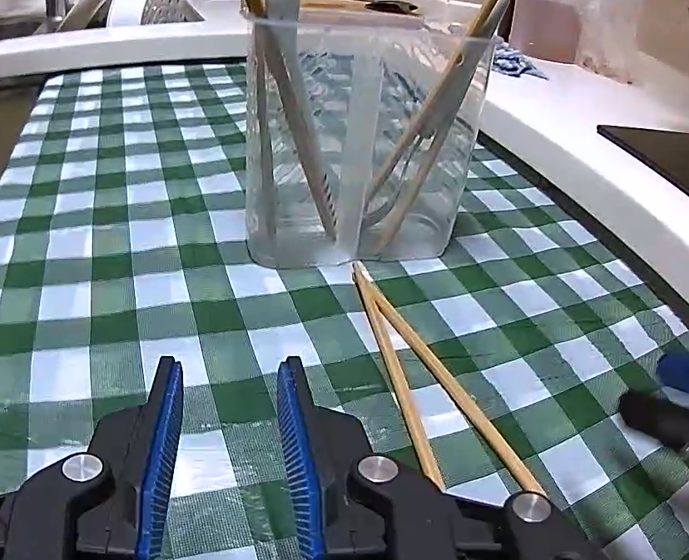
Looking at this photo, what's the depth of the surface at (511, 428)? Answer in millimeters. approx. 247 mm
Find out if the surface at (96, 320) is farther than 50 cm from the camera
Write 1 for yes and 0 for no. 0
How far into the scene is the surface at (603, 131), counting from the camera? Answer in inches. approx. 19.1 in
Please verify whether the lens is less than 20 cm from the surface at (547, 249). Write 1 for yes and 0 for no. 0
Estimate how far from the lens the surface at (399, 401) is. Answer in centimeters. approx. 25.0 cm
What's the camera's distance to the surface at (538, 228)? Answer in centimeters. approx. 41.6 cm
